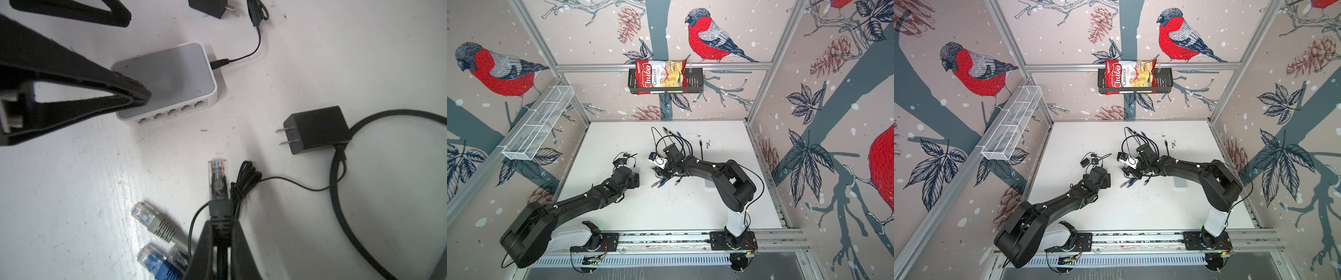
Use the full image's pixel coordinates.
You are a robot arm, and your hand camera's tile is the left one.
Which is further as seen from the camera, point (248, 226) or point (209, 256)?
point (248, 226)

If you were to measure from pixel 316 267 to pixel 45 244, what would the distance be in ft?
0.800

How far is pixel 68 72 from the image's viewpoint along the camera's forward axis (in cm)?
7.2

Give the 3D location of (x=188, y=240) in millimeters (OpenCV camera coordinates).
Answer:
(-33, 86, 146)

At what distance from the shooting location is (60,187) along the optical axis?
154 millimetres

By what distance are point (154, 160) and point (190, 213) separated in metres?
0.062

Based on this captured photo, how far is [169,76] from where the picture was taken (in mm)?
164

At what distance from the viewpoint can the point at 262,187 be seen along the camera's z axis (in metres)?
0.159

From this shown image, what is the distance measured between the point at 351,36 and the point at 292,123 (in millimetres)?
168

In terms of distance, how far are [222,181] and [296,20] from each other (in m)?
0.243

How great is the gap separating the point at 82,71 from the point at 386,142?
271 mm

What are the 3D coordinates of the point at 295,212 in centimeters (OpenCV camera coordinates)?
(6.9, 6.5, 15.4)

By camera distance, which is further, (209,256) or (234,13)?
(234,13)

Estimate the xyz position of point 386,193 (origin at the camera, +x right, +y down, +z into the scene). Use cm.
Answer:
(16.3, 5.0, 16.1)

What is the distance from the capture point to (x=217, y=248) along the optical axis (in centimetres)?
8.2

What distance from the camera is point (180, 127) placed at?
173 mm

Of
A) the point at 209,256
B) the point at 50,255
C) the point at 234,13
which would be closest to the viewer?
the point at 209,256

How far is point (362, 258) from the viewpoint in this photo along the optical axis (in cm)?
14.5

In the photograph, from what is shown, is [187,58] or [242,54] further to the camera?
[242,54]

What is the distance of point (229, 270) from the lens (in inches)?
3.15

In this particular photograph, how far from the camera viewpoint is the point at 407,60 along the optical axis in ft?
0.677

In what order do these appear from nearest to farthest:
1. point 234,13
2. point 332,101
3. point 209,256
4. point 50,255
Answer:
1. point 209,256
2. point 50,255
3. point 332,101
4. point 234,13

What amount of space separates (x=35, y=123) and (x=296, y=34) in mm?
271
